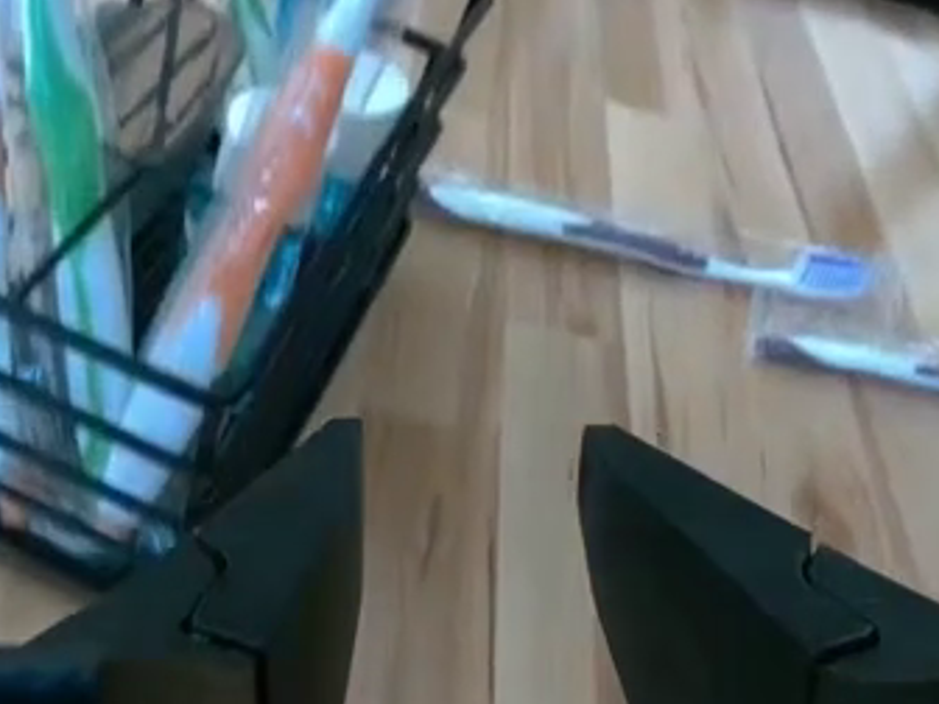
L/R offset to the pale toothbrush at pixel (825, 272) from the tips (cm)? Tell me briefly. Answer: About 15.5 centimetres to the right, I think.
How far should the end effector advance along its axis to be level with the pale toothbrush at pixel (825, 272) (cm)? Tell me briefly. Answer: 23.6 centimetres forward.
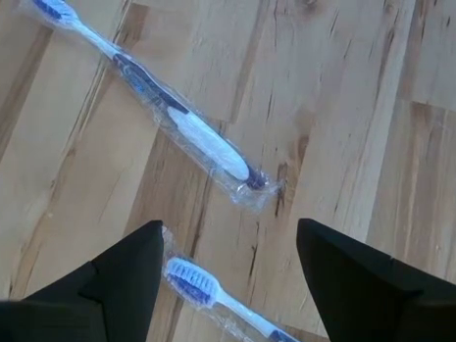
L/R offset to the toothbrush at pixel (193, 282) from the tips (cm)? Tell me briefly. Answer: About 1.7 centimetres to the left, I think.
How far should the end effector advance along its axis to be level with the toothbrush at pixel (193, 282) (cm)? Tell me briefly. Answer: 3.7 centimetres forward.
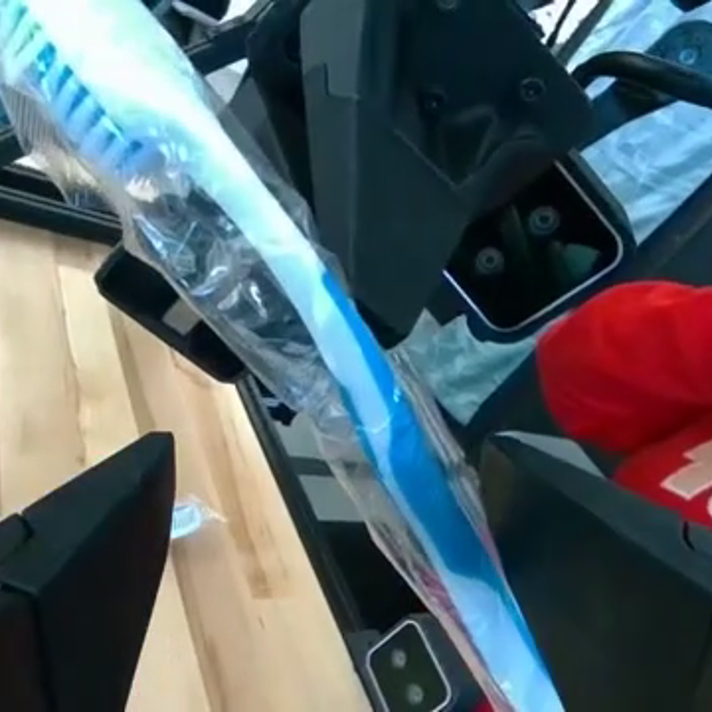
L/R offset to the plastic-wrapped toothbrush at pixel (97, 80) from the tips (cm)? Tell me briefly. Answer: About 3.3 centimetres to the left, I think.
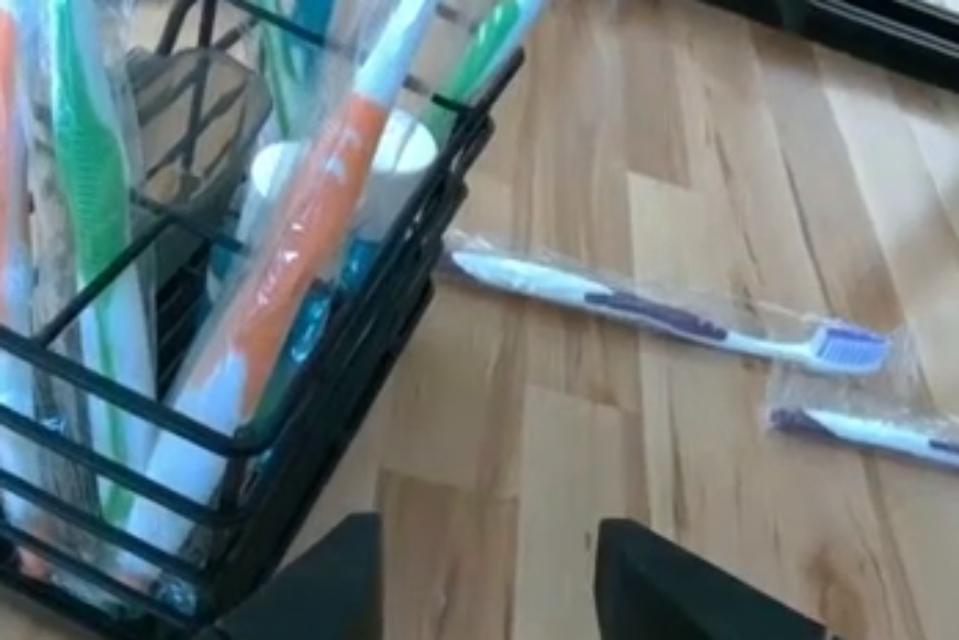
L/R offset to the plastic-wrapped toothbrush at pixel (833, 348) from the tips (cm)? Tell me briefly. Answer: About 15.1 centimetres to the right, I think.
